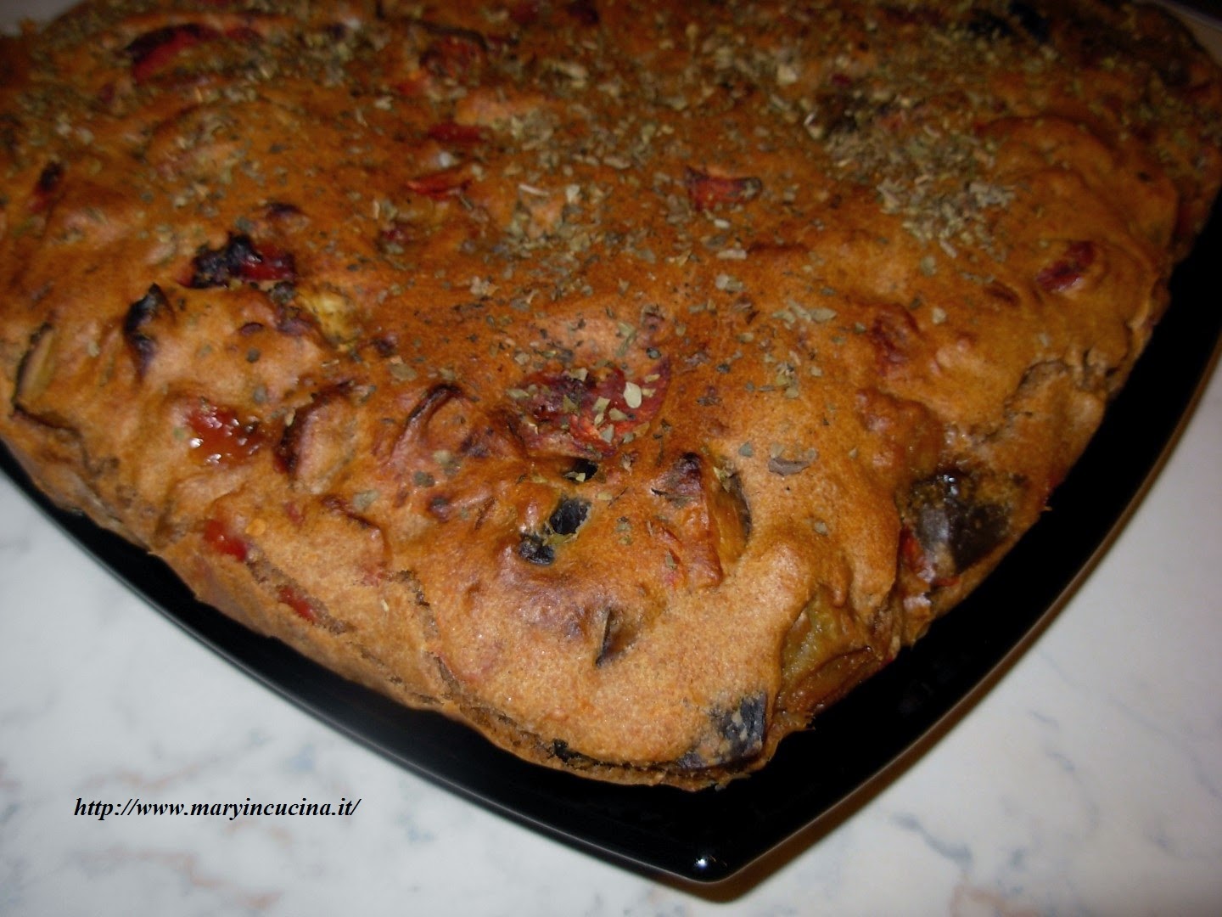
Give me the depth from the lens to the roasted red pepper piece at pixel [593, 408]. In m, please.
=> 0.258 m
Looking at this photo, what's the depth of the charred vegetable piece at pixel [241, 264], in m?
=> 0.266 m
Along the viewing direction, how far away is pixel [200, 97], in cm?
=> 29.1 cm
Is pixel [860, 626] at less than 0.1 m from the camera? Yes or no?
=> no
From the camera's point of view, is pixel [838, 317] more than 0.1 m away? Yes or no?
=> yes
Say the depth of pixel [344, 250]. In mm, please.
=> 270 mm
